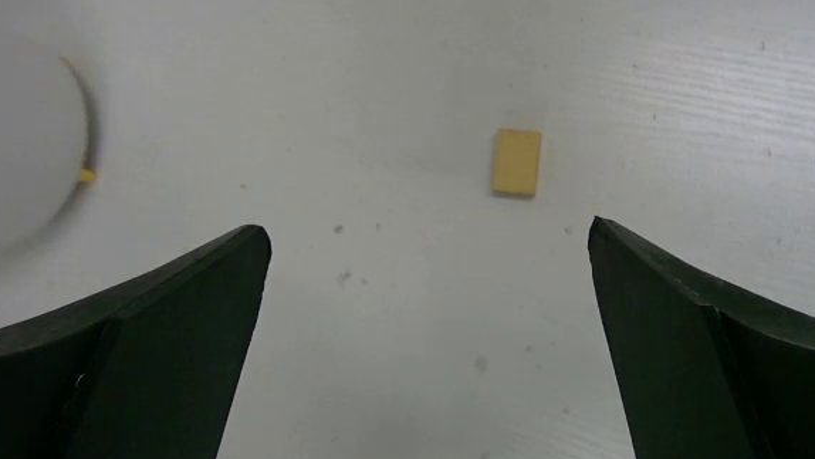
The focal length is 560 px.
- The yellow block @ x=516, y=171 — how wide is it in reality?
- About 2cm.
- length the yellow block @ x=516, y=171 please
- About 3cm.
